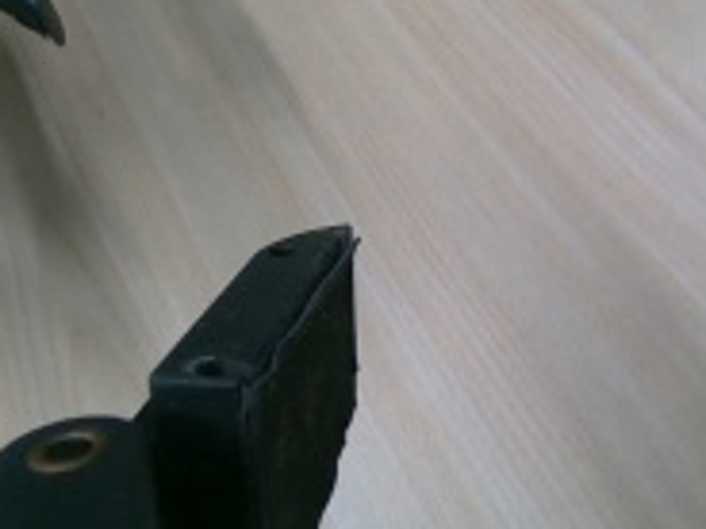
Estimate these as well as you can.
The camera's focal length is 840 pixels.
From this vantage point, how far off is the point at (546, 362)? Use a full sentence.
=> From the viewpoint of this photo, the point at (546, 362) is 7.1 in away.
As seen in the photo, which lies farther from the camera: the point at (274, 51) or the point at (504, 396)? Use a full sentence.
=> Depth comparison of the point at (274, 51) and the point at (504, 396): the farther is the point at (274, 51).
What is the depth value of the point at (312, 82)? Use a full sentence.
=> In this image, the depth of the point at (312, 82) is roughly 9.5 in.
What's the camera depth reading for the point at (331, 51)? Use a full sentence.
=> Measured from the camera, the point at (331, 51) is 9.6 in away.
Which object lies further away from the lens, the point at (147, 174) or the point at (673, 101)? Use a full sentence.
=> From the camera's viewpoint, the farther of the point at (147, 174) and the point at (673, 101) is the point at (147, 174).
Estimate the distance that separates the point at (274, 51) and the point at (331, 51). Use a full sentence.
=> The Euclidean distance from the point at (274, 51) to the point at (331, 51) measures 0.8 in.
